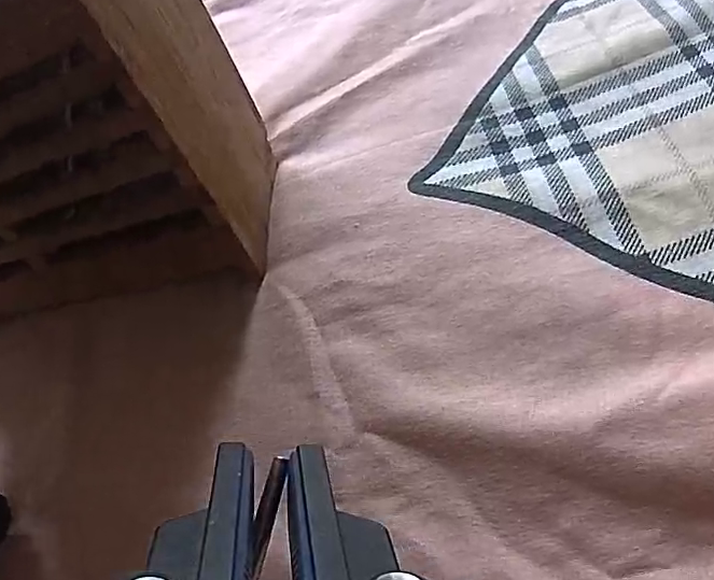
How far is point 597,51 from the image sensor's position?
0.218 m

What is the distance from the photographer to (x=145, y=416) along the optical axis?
0.188m

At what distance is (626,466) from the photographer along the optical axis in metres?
0.135

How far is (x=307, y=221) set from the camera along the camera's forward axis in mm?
218

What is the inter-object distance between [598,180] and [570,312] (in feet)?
0.151

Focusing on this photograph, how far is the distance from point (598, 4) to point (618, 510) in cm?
19.4

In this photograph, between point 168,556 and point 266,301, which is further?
point 266,301

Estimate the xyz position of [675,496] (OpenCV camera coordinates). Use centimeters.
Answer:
(7.0, 4.4, 12.7)

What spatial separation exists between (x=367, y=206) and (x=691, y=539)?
5.47 inches

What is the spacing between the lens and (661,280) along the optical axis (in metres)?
0.159

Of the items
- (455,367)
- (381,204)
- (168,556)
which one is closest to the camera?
(168,556)

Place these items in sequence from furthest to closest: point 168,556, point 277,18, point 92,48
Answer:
point 277,18 > point 92,48 > point 168,556

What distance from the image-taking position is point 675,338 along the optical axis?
0.486 feet

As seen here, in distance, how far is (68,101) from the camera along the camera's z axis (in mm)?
155

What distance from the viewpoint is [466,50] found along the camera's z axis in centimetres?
24.7

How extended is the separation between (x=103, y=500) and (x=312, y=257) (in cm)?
9.7

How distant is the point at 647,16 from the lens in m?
0.219

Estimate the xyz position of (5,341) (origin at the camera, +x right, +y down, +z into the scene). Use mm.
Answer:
(-135, 20, 230)

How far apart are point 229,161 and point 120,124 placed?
0.147 feet

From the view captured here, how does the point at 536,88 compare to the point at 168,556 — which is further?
the point at 536,88

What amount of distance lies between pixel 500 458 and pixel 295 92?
177 mm

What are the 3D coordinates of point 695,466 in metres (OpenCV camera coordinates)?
(0.075, 0.038, 0.128)
